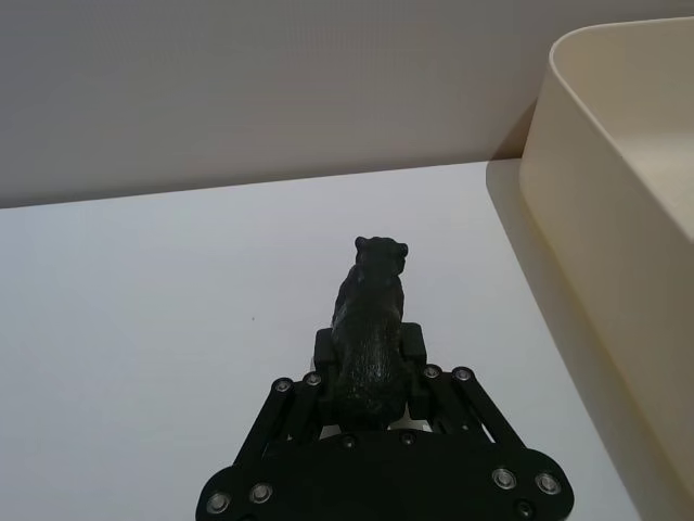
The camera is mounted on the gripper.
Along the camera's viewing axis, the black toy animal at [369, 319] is 152 mm out.
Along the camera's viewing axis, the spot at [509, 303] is 205 mm out.
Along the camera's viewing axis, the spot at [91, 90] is 204 mm out.
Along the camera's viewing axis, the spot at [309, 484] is 104 mm out.
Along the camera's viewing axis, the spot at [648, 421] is 160 mm out.
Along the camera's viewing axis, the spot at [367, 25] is 205 mm out.
